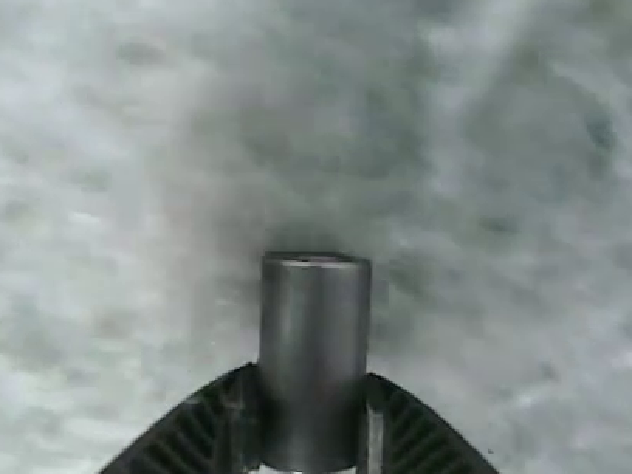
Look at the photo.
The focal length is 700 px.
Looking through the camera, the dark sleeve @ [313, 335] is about 11.3 centimeters away.
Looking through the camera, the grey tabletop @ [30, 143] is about 12.7 centimeters away.
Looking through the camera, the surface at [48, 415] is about 14.7 centimeters away.
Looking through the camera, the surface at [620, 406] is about 13.5 centimeters away.
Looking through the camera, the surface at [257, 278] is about 13.2 centimeters away.
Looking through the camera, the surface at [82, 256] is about 13.3 centimeters away.
